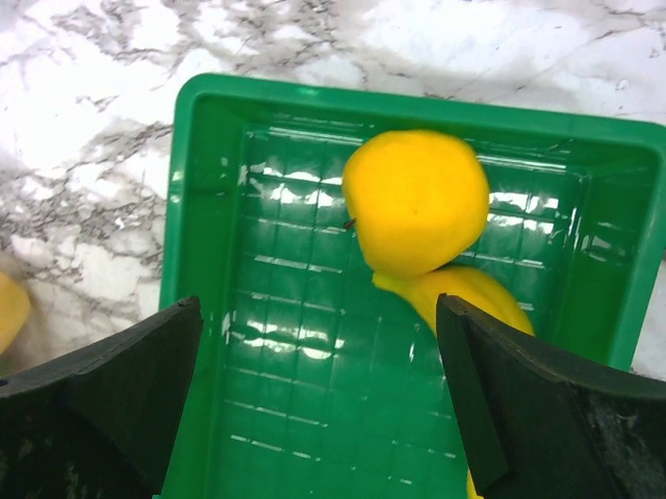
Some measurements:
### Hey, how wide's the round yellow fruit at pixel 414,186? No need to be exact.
7 cm.

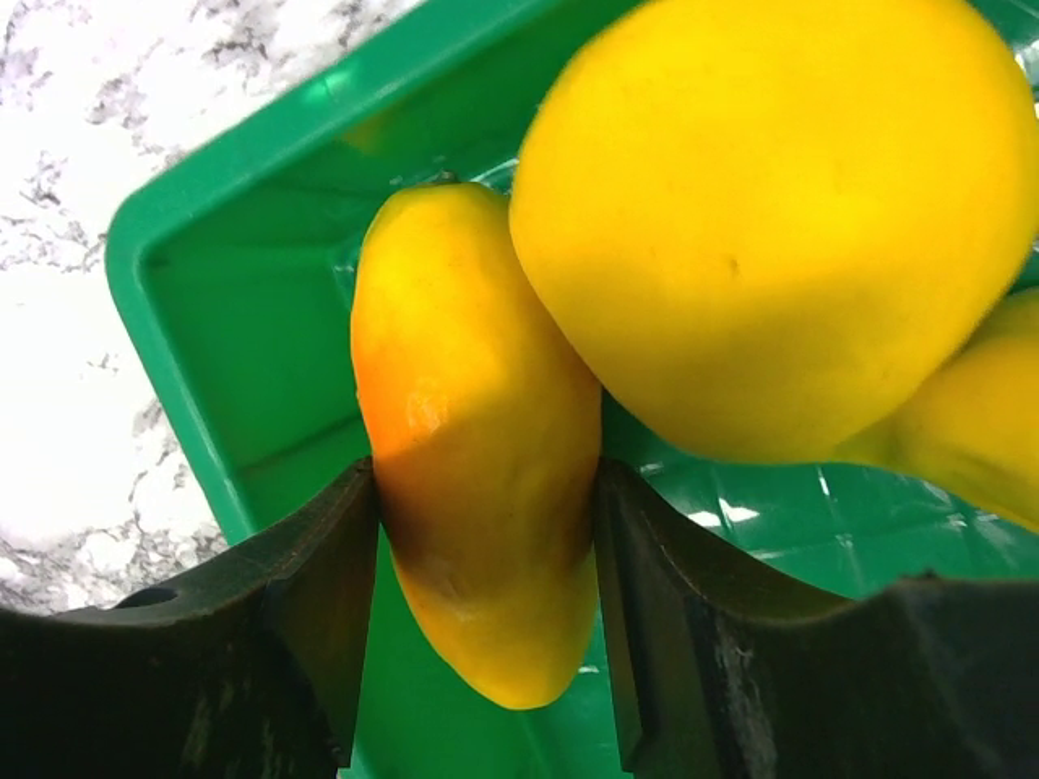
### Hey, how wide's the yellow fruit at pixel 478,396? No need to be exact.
5 cm.

